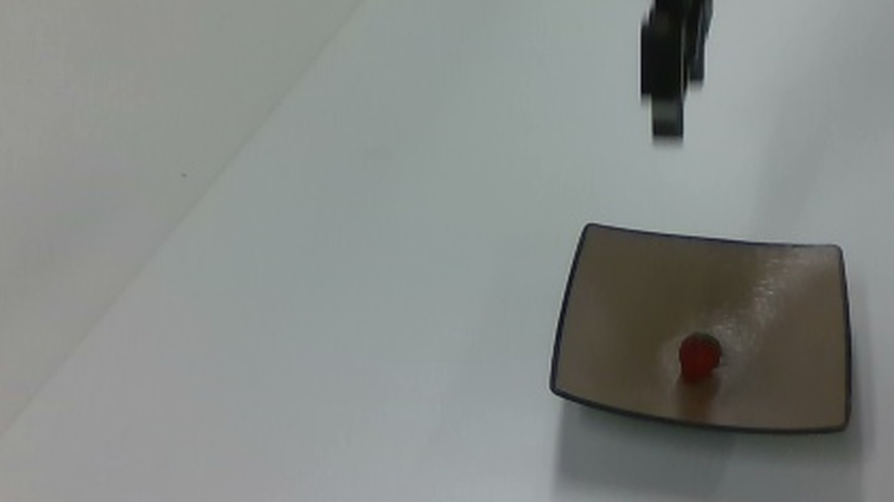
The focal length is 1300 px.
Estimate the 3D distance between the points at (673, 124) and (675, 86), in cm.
4.3
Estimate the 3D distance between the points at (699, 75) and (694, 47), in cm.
10.1
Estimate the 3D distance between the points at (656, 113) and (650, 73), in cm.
4.3
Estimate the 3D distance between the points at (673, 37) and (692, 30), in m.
0.04
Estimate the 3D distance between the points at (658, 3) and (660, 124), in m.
0.09
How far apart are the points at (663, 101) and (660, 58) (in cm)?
3.0
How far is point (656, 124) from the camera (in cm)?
91.5
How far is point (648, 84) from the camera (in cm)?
88.1
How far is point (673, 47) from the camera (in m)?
0.86
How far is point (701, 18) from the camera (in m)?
0.90
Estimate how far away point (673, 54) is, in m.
0.87
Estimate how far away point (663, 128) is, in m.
0.92
